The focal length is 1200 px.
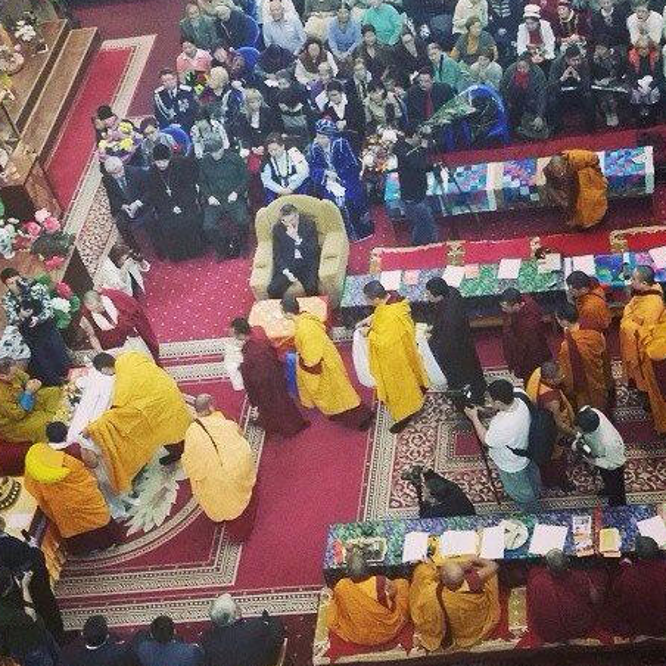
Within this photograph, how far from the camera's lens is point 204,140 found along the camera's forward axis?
43.4ft

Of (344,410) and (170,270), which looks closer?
(344,410)

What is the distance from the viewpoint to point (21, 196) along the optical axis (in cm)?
1317

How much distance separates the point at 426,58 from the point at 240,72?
2.21 m

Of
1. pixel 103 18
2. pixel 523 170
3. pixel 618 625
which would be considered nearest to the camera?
pixel 618 625

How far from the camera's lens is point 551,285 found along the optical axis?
426 inches

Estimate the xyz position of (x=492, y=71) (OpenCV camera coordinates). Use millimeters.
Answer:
(1742, -2852, 13161)

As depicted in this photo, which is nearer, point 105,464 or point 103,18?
point 105,464

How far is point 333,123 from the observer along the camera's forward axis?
13.0 meters

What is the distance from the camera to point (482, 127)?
13.3 metres

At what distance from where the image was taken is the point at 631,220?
39.9ft

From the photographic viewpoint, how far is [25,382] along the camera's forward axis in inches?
417

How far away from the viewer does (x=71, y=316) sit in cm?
1192

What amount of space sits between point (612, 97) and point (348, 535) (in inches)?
247

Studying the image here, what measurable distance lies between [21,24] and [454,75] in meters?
6.59

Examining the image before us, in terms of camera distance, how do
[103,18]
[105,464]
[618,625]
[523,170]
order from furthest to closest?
[103,18], [523,170], [105,464], [618,625]

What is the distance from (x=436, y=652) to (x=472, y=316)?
3.58 metres

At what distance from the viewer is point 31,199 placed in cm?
1324

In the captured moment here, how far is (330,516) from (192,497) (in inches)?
51.8

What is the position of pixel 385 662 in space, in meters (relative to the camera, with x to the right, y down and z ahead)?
(0.37, 2.35, 8.68)

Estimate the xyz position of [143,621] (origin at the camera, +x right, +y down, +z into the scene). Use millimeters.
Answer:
(-1521, 2313, 9664)

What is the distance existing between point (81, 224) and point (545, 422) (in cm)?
693
